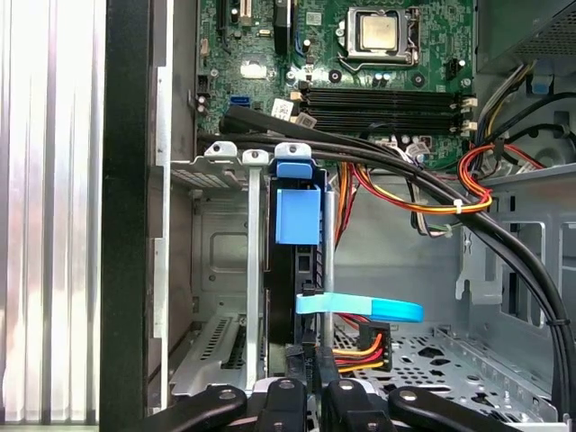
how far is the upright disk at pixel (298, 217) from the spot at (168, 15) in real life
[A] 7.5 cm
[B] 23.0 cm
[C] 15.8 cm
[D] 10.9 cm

[D]

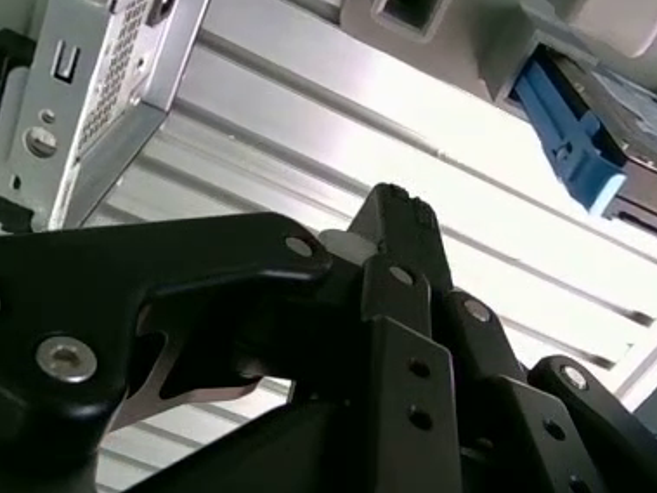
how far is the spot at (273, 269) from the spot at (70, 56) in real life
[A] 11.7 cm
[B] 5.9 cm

[A]

